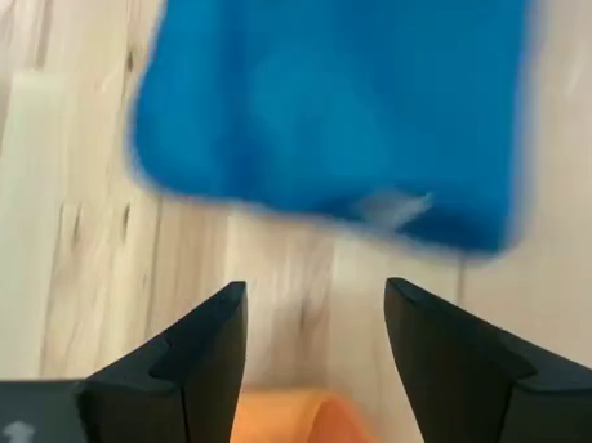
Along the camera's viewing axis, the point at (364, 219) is 15.7 cm out.
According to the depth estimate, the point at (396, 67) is 16.1 cm from the camera.
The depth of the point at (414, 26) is 16.1 cm.
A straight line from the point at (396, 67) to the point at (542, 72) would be 5.0 cm long.
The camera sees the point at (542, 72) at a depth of 15.0 cm.
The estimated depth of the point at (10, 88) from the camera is 20.9 cm.
